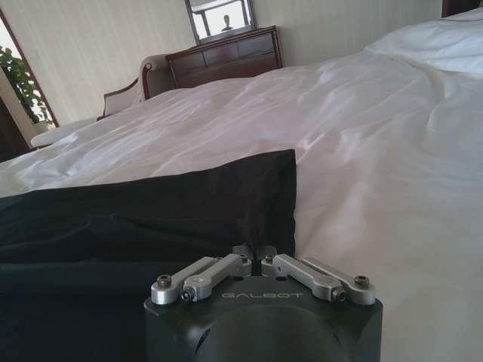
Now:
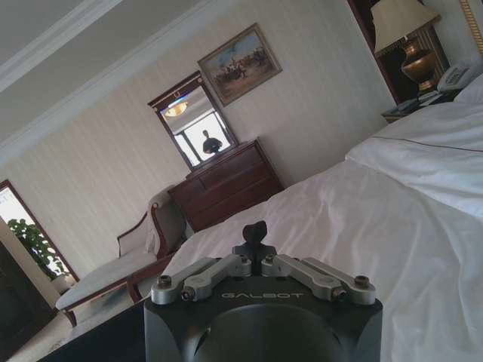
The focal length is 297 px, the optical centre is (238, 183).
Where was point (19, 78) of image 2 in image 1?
out of view
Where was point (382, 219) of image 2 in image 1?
[375, 77]
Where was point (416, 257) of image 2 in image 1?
[398, 98]
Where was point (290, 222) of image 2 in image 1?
[276, 82]
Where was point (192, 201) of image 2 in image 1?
[188, 76]
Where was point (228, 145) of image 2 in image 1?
[243, 27]
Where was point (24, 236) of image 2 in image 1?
[9, 69]
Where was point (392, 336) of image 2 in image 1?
[335, 142]
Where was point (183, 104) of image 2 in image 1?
out of view
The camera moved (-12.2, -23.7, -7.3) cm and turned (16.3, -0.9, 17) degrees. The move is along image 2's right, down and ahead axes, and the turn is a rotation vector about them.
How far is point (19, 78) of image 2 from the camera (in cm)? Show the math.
Match in image 1: out of view, so can't triangulate
Depth by eye ≈ 271.9 cm
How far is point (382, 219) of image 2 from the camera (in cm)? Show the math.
Match in image 1: (375, 77)
Lens distortion: small
Corrected for the turn = (375, 77) rotated by (-16.3, 0.9, -17) degrees = (348, 131)
Shift in y = 131 - 219 = -88 px
Pixels from centre = 131 - 183 = -52 px
Depth = (focal length * move down - pixels from centre * move ahead) / shift = (297 * (-23.7) - (-52) * (-7.3)) / (-88) = (-7038.9 - 379.6) / (-88) = -7418.5 / (-88) = 84.3 cm
